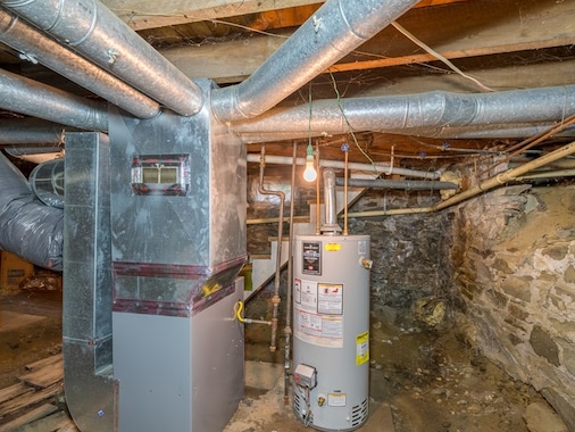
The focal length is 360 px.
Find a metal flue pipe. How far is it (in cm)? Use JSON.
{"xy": [349, 165], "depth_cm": 248.9}
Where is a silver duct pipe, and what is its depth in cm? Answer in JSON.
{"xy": [399, 184], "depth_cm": 274.6}
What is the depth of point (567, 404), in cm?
186.5
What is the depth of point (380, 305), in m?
3.711
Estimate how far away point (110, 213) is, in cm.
160.7
